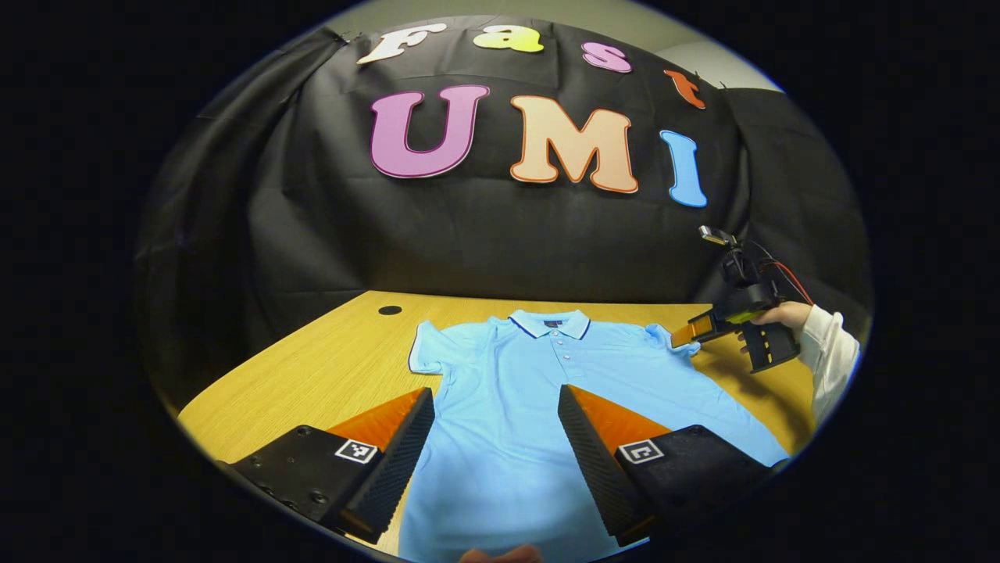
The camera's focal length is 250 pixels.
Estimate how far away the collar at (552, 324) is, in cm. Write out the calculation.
Actual span ≈ 14.4 cm
Edges: (516, 324), (589, 324)
Span in pixels = 589 − 516 = 73 px
Distance = focal length × actual span ÷ span in pixels = 250 × 14.4 ÷ 73 = 49.3 cm
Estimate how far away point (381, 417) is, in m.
0.096
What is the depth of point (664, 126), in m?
0.456
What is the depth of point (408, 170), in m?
0.522
